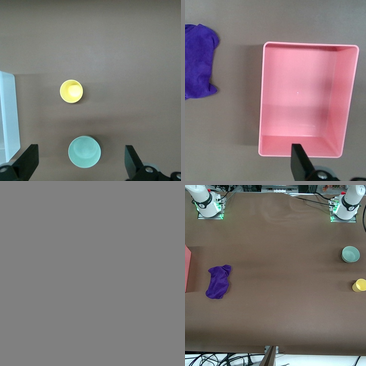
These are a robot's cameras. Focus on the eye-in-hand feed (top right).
How far apart sideways are the gripper tips and the cloth at (192, 69), and in what direction?
It's 0.158 m to the left.

Tell me the up/down offset of the cloth at (192, 69) relative to the end effector's line of sight in the wrist image.
Jog 0.043 m up.

How far away along the pointing direction is the cloth at (192, 69) from the gripper fingertips?
0.401 m more.

